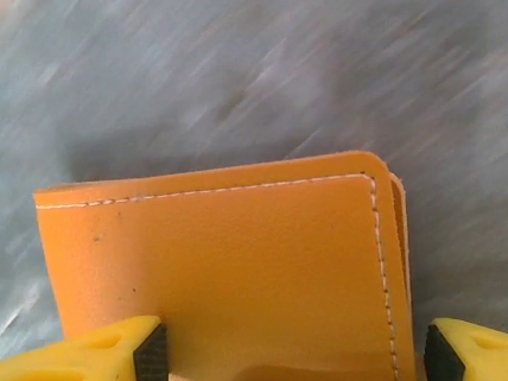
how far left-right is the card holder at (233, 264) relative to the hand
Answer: 12 mm left.
